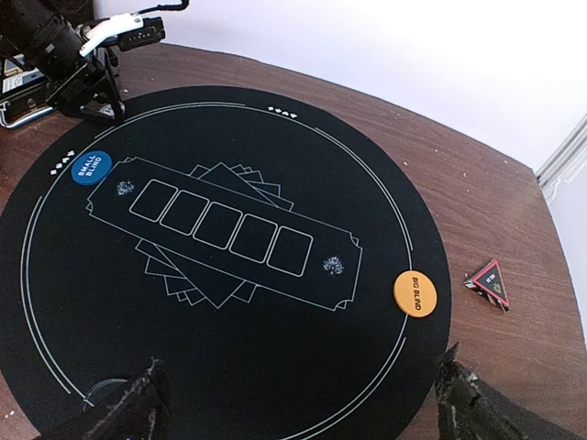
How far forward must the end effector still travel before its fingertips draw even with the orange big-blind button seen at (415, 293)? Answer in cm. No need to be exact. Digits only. 17
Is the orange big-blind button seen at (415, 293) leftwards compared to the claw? No
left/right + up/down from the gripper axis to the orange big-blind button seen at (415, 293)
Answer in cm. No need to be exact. right 11 / down 9
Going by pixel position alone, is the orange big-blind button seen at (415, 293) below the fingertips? No
